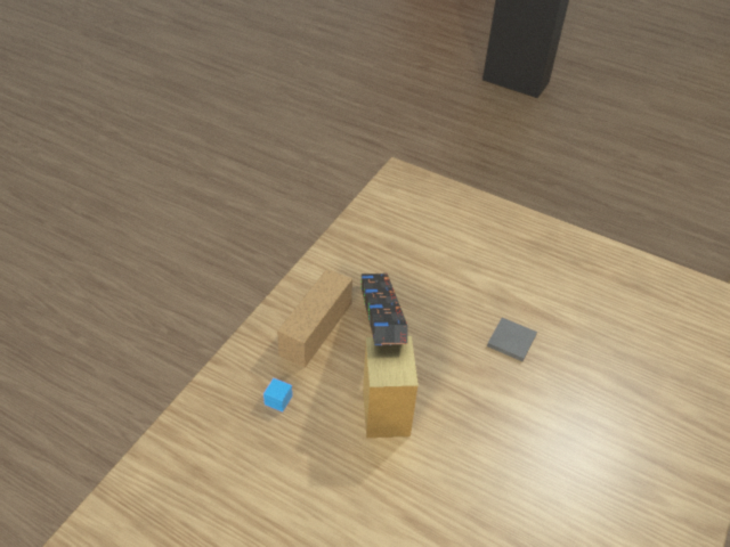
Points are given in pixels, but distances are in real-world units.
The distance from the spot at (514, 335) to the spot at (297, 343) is 0.326 m.
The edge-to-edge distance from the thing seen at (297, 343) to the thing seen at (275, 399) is 0.051 m.
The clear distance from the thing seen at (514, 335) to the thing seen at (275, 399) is 0.296 m.
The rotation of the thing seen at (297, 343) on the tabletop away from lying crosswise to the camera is 62°.
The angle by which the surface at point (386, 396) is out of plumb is 0°.
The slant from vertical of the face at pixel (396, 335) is 32°.
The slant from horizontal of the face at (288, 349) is 90°.
